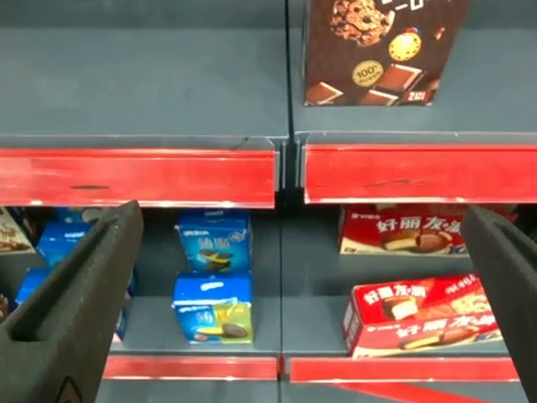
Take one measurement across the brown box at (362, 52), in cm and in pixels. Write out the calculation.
Physical size ≈ 8.8 cm
Endpoints: (306, 52), (448, 52)
Size in pixels = 448 - 306 = 142 px
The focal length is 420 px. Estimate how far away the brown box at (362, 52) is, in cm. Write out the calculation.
Distance from the camera = focal length × physical size / size in pixels = 420 × 8.8 / 142 = 26.0 cm
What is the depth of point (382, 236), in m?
0.669
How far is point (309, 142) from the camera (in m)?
0.272
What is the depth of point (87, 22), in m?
0.370
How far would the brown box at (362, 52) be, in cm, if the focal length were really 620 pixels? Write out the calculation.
Distance from the camera = focal length × physical size / size in pixels = 620 × 8.8 / 142 = 38.4 cm
